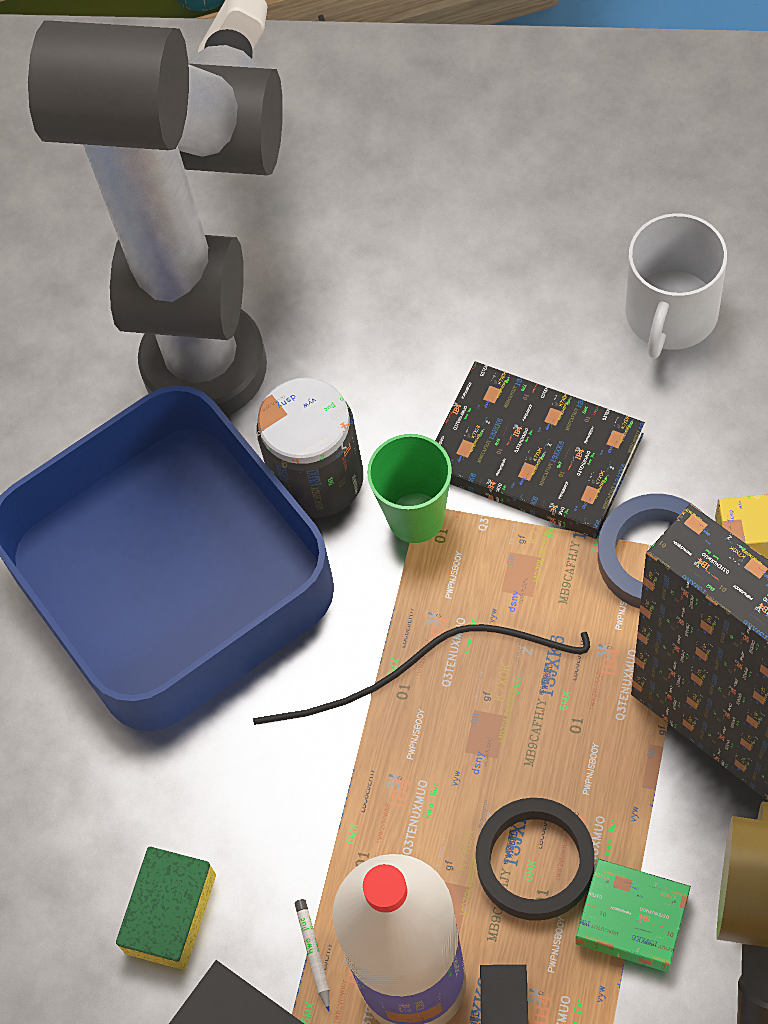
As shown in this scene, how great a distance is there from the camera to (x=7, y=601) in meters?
1.784

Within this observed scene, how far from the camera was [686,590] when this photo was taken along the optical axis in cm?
141.9

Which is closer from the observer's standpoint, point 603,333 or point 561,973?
point 561,973

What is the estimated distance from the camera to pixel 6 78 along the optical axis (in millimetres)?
2051

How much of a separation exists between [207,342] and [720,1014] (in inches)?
29.38

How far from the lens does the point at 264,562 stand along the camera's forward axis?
177.7cm

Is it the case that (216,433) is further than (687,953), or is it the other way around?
(216,433)

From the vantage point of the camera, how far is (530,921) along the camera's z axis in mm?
1615

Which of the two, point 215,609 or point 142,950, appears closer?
point 142,950

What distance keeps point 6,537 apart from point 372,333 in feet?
1.332

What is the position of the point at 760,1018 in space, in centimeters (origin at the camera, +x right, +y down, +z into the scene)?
(24.9, 33.5, 126.9)

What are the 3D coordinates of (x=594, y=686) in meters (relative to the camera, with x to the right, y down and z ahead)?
(0.187, 0.155, 1.701)

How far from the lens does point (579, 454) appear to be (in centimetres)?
177.5

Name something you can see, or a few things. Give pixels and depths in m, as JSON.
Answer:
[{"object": "book", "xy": [538, 448], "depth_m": 1.781}, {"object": "mug", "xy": [675, 268], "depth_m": 1.873}]

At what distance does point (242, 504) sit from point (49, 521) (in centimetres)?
18.4

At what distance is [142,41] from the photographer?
143.3 centimetres

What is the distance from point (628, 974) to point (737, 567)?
39.2 centimetres

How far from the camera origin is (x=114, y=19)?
207.5cm
